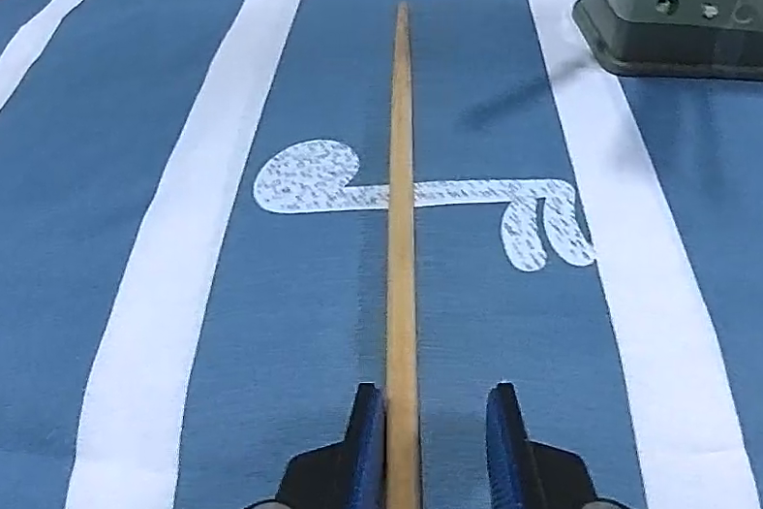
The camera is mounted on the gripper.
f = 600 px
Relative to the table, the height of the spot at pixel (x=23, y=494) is 0.0 cm.
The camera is 12.6 cm above the table.
